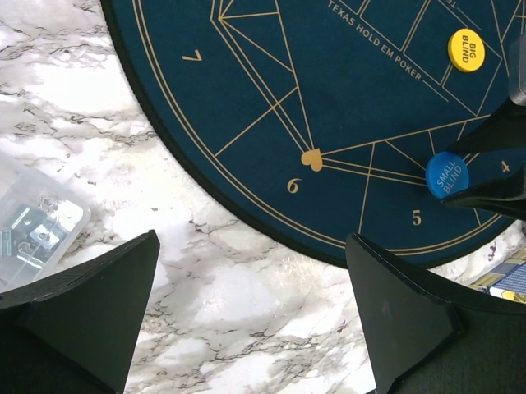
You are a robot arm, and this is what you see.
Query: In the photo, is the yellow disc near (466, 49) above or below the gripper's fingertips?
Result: Above.
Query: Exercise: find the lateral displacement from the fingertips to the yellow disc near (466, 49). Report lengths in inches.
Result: Right: 9.6 in.
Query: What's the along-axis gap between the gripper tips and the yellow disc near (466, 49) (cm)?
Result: ~29.7 cm.
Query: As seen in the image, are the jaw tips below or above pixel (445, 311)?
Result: Above.
